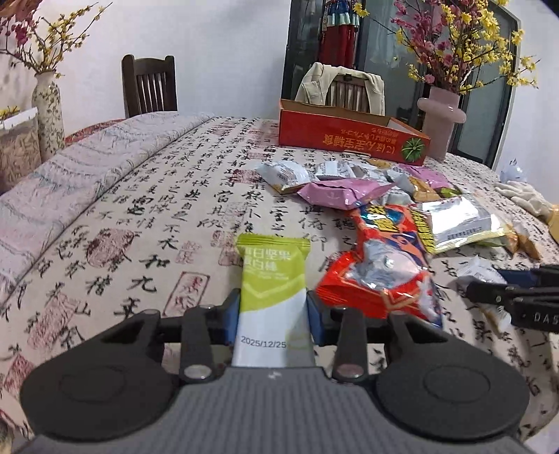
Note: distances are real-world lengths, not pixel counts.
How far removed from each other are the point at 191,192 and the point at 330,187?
154 millimetres

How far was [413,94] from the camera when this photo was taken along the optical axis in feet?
6.005

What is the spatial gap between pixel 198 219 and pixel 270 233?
0.072m

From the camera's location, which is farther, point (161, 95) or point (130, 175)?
point (161, 95)

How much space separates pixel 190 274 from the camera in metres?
0.185

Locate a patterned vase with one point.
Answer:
[46,112]

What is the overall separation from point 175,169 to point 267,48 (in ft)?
5.720

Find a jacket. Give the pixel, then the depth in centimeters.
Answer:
(315, 82), 116.4 centimeters

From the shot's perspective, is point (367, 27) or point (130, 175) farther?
point (367, 27)

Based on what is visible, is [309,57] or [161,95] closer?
[161,95]

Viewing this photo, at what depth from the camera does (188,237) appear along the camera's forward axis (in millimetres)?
221

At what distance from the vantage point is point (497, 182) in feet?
1.706

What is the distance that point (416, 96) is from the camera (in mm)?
1771

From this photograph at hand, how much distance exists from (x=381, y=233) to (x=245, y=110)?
1.856 metres

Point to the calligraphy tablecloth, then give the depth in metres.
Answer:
(146,224), 0.231 metres

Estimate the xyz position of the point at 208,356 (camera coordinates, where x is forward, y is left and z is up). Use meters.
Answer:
(0.066, 0.019, -0.035)

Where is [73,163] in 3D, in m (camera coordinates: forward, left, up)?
(0.322, 0.327, 0.111)

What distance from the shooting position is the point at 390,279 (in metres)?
0.163

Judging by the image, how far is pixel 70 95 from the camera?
471 millimetres

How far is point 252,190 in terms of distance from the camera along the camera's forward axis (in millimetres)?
305
